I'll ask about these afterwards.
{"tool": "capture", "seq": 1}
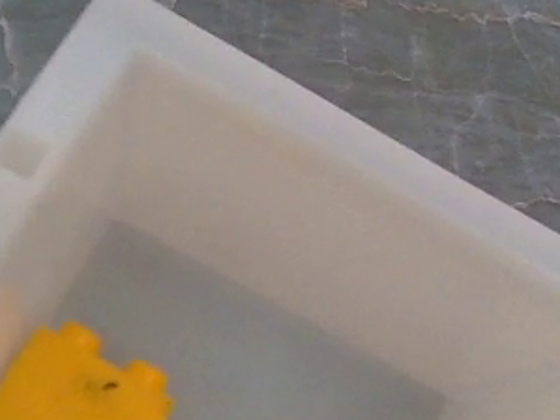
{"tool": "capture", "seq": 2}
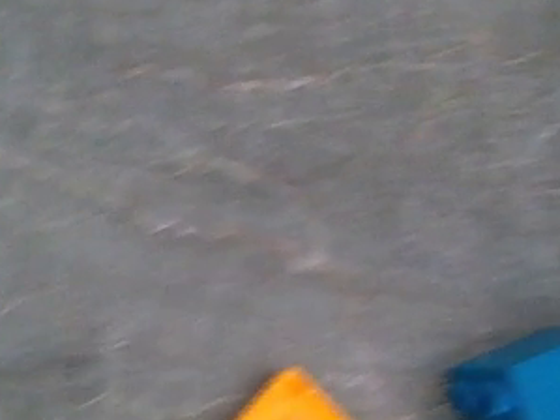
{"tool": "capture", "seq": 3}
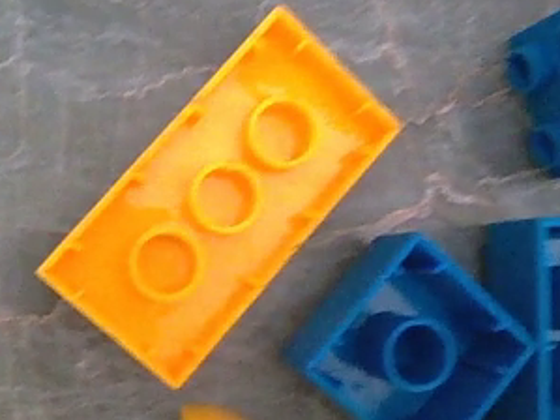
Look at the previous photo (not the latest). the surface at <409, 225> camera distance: 22 cm
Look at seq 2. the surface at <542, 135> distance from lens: 24 cm
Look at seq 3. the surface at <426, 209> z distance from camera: 15 cm
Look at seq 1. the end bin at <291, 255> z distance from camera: 16 cm
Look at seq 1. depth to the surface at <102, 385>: 14 cm
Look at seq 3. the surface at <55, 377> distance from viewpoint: 13 cm
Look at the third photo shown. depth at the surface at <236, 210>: 13 cm
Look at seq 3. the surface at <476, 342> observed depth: 14 cm
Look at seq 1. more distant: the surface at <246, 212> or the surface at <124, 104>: The surface at <246, 212>
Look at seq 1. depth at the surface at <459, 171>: 23 cm
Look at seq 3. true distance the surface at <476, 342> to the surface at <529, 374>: 1 cm
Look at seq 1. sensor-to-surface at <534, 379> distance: 15 cm
